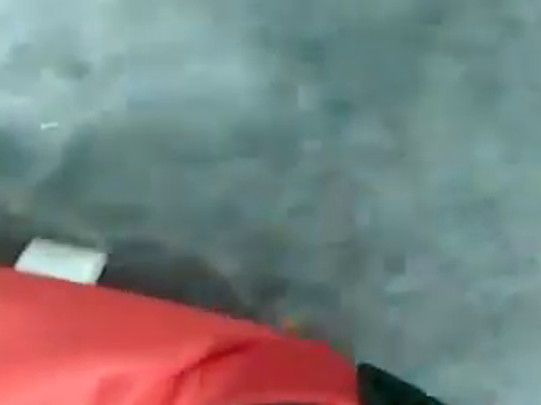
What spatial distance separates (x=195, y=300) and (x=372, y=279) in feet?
0.12

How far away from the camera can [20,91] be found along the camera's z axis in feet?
0.45

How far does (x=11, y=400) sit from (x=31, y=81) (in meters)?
0.05

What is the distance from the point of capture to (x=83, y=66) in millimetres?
132

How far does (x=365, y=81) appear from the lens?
12.9 cm

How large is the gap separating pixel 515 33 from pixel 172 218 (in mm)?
68

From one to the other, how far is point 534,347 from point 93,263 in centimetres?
8.9

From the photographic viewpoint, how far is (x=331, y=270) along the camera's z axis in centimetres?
15.4

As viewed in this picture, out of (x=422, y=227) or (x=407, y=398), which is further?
(x=422, y=227)

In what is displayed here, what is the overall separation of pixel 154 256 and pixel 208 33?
48 mm

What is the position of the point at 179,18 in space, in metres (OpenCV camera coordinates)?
(-0.013, -0.027, 0.126)

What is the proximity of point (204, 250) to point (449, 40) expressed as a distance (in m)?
0.06

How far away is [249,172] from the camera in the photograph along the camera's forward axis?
0.14m

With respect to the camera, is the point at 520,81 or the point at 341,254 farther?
the point at 341,254

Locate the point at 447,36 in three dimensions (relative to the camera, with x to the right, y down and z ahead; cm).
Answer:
(2.7, -2.5, 12.3)

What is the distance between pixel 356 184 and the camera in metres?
0.14

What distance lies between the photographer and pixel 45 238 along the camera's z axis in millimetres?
155

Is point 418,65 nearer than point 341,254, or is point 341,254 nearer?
point 418,65

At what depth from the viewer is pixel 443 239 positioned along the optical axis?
146 mm

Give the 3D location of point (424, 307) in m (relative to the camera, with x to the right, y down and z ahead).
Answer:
(0.030, 0.021, 0.158)

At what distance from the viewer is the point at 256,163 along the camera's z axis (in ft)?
0.46
